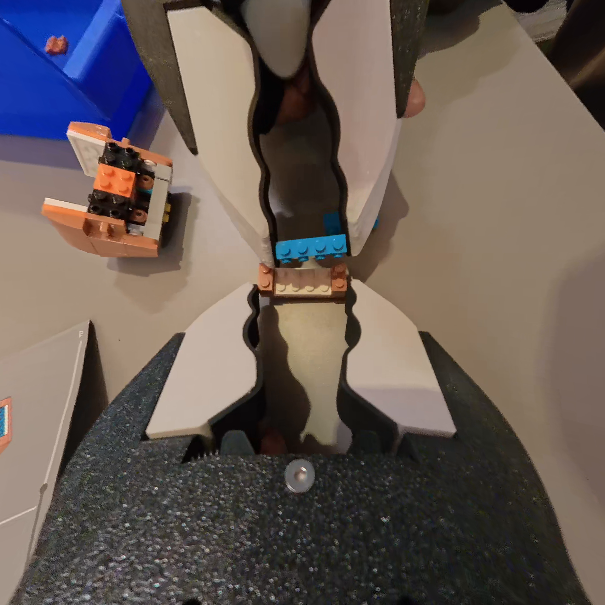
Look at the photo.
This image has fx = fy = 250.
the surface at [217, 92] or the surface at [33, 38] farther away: the surface at [33, 38]
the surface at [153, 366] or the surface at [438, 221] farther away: the surface at [438, 221]
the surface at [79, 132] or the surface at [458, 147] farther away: the surface at [458, 147]
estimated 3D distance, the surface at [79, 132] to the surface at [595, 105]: 12.6 inches
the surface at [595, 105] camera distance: 6.7 inches
